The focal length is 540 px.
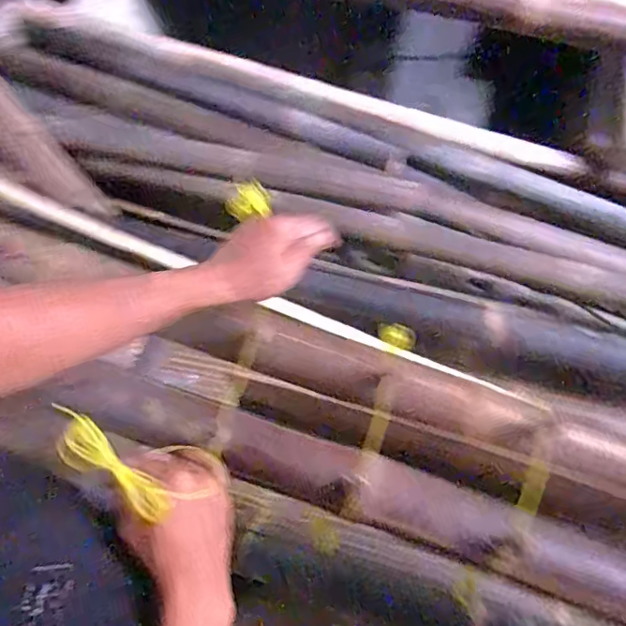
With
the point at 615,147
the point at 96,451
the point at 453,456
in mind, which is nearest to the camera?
the point at 96,451

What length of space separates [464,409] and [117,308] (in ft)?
1.13

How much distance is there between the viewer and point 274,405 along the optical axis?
0.55 meters

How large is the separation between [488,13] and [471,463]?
0.76 meters

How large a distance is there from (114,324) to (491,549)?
406 millimetres

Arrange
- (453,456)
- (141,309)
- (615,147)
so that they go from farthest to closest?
(615,147) > (453,456) > (141,309)

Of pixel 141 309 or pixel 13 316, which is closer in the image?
pixel 13 316

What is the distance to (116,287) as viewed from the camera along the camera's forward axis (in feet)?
1.52

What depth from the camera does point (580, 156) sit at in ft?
4.28

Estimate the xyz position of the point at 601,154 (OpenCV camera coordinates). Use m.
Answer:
(0.681, -0.375, 1.272)

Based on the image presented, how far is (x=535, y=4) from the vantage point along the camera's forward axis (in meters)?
0.86

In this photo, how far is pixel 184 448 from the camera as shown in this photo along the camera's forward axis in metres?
0.52

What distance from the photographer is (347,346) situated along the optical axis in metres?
0.57

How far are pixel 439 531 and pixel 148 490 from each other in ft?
0.92

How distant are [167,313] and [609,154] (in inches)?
46.77

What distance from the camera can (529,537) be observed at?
51.5 cm

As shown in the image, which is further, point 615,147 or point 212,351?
point 615,147

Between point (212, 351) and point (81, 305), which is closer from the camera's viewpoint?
point (81, 305)

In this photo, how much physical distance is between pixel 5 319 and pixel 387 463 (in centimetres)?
37.1

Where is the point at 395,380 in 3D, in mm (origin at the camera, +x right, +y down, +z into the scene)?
(85, 70, 551)

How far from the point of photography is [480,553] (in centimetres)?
51.3

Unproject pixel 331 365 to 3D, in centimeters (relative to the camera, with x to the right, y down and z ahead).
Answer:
(1.9, 5.4, 56.4)

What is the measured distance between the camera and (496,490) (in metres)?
0.54
